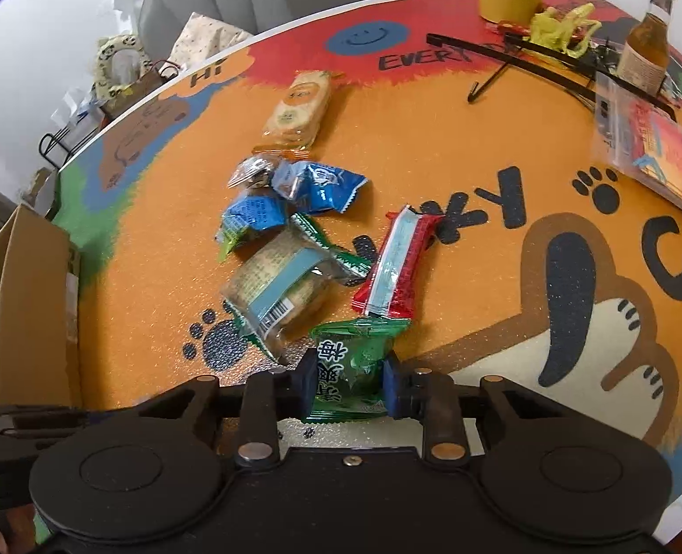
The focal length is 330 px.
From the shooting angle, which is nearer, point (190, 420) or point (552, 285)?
point (190, 420)

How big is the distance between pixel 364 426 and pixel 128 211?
299 millimetres

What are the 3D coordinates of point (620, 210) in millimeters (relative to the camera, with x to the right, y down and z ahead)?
(193, -47, 163)

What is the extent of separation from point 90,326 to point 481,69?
17.15 inches

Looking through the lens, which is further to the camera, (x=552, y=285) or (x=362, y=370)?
(x=552, y=285)

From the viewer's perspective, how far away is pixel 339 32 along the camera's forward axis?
0.319 meters

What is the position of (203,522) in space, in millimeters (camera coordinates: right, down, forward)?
(-22, 38, 37)

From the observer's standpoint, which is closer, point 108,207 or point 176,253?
point 176,253

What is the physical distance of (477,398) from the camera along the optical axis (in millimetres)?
86

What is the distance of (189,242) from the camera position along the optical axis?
0.785 ft

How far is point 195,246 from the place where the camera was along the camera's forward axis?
9.27 inches

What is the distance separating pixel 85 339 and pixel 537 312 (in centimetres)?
36.1

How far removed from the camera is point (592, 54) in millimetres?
199

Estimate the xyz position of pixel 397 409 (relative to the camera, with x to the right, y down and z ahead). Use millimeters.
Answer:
(17, 41, 96)

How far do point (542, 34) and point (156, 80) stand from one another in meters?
1.698

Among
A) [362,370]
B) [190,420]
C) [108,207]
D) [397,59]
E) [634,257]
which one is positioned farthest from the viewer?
[108,207]

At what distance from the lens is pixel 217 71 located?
354 millimetres

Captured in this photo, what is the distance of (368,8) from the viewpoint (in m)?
0.339

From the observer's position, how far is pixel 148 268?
0.243 m

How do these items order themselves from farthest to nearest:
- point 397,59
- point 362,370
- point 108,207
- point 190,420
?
1. point 108,207
2. point 397,59
3. point 362,370
4. point 190,420

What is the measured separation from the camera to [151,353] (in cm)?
21.1

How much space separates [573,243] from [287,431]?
0.668 ft

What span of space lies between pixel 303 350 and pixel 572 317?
0.156 meters
